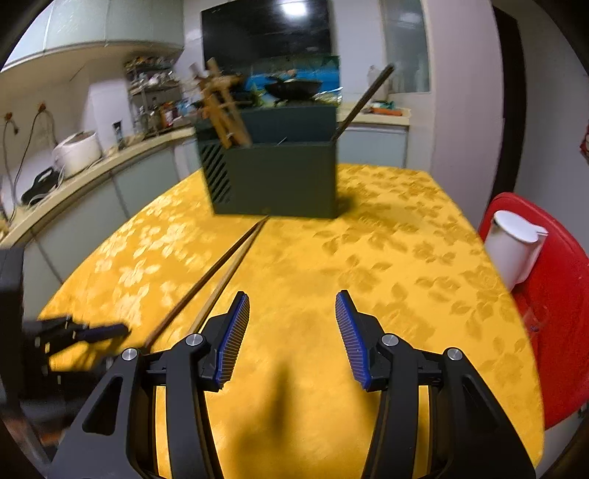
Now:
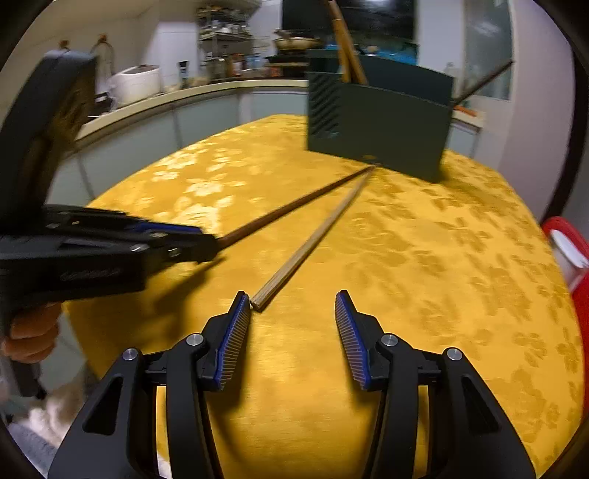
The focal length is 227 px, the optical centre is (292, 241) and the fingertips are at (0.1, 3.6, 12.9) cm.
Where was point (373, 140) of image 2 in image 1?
[264, 195]
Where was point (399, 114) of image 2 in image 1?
[280, 166]
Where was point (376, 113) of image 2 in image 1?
[260, 171]
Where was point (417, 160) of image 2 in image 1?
[309, 203]
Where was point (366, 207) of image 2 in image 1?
[249, 274]
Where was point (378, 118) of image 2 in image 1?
[263, 175]
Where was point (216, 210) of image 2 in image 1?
[138, 298]
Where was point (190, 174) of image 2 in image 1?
[121, 262]
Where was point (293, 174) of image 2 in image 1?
[196, 250]
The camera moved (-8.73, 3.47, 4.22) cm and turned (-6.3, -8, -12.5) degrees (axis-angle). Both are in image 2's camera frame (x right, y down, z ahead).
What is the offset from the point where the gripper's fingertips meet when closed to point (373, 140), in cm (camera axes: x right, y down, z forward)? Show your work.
Match in image 1: (264, 195)
Lens distortion: too large to triangulate
Depth ~ 27.5 cm
Right of the camera ~ 11.2 cm
Down from the camera ~ -13.9 cm
Offset = (right, down, depth) - fingertips = (11.2, -13.9, 27.5) - (0.1, 3.6, 12.9) = (11.1, -17.5, 14.6) cm
Between the fingers? no
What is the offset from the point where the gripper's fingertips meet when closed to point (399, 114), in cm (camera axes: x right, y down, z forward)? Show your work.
Match in image 1: (280, 166)
Lens distortion: too large to triangulate
Depth ~ 23.5 cm
Right of the camera ~ 13.7 cm
Down from the camera ~ -16.3 cm
Offset = (right, down, depth) - fingertips = (13.7, -16.3, 23.5) - (0.1, 3.6, 12.9) = (13.6, -19.9, 10.6) cm
Between the fingers? no
